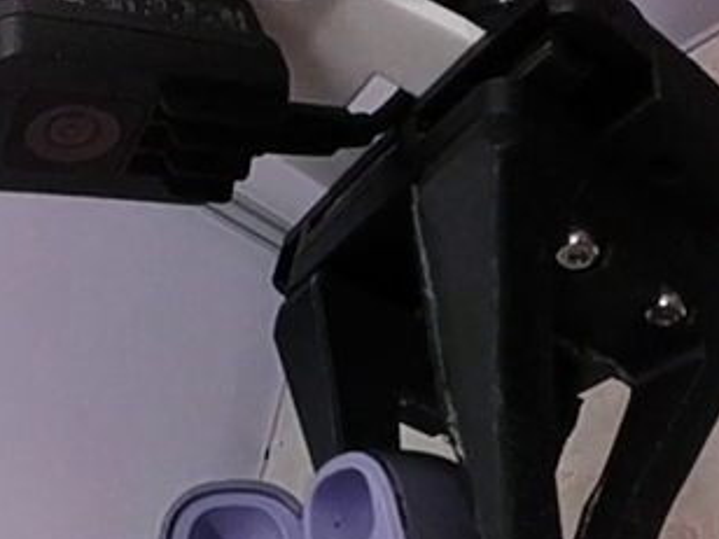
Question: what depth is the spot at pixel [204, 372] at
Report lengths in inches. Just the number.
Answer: 33.6

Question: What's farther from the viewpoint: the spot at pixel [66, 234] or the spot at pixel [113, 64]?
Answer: spot at pixel [66, 234]

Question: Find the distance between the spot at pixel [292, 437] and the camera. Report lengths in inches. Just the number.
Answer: 31.0

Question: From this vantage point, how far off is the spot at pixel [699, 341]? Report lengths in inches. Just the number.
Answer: 5.1

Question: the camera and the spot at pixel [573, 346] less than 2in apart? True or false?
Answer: false

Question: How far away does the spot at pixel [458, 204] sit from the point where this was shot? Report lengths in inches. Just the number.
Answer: 4.7

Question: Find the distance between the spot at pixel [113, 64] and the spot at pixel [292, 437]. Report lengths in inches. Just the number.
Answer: 27.7

